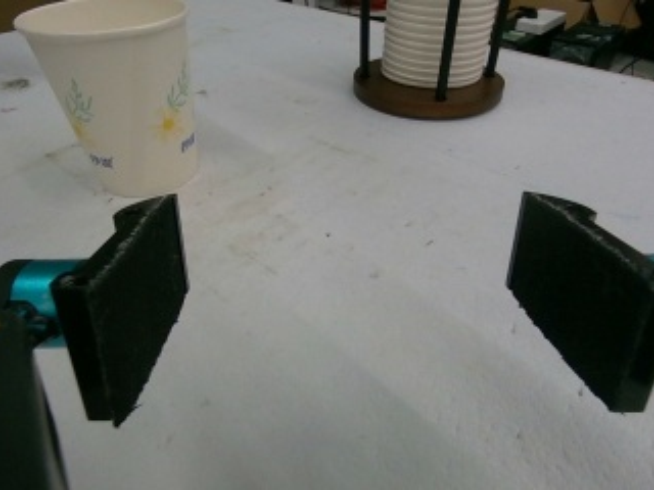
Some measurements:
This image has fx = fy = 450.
Tell me the distance from the camera to point (466, 339).
[A] 15.6 cm [B] 30.7 cm [C] 60.4 cm [D] 118.7 cm
[A] 15.6 cm

Can you tell how far point (597, 62) is from the camera?
[A] 74.7 cm [B] 144.2 cm
[B] 144.2 cm

Can you see whether point (121, 407) or point (236, 352) is farther from the camera?
[A] point (121, 407) [B] point (236, 352)
[B] point (236, 352)

At what distance from the camera does point (546, 156) appear?
[A] 49.1 cm [B] 13.3 cm [C] 25.6 cm [D] 94.5 cm
[C] 25.6 cm

